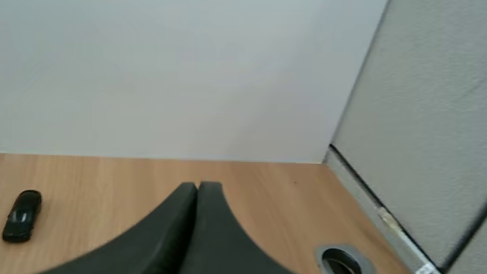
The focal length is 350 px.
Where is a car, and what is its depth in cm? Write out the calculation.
Pixel: (22, 216)
Opposite edges: (14, 242), (31, 190)
Span in pixels = sqrt((31 - 14)^2 + (242 - 190)^2) = 55 px
Real span: about 6.3 cm
Depth = focal length * real span / span in pixels = 350 * 6.3 / 55 = 40.1 cm
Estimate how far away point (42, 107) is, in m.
0.486
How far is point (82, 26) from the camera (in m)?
0.447
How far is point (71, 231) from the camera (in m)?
0.412
